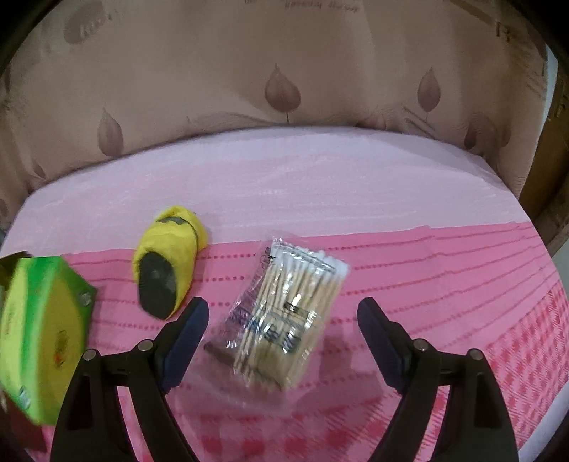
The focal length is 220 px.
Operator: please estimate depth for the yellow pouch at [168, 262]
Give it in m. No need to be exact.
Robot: 0.14 m
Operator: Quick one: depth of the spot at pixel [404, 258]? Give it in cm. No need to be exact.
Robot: 17 cm
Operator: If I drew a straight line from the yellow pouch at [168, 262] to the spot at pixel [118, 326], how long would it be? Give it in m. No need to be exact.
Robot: 0.07 m
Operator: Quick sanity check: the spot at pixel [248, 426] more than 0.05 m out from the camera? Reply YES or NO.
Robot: YES
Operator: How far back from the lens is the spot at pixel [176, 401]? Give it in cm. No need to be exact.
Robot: 10 cm
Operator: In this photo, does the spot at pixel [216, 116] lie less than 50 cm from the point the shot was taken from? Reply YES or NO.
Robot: YES
